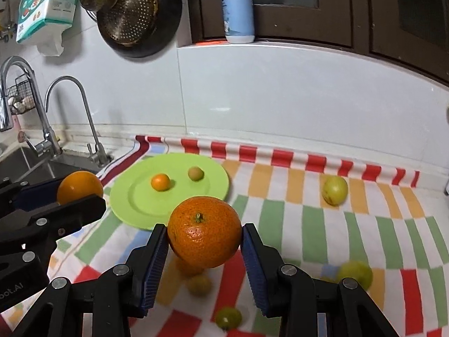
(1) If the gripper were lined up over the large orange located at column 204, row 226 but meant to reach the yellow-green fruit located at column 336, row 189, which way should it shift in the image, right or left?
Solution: Right
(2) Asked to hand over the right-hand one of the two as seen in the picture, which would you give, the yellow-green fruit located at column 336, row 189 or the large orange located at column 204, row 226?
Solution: The yellow-green fruit
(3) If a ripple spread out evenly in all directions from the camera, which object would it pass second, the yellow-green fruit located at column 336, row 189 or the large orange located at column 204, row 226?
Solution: The yellow-green fruit
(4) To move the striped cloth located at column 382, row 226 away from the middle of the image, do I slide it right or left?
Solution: Right
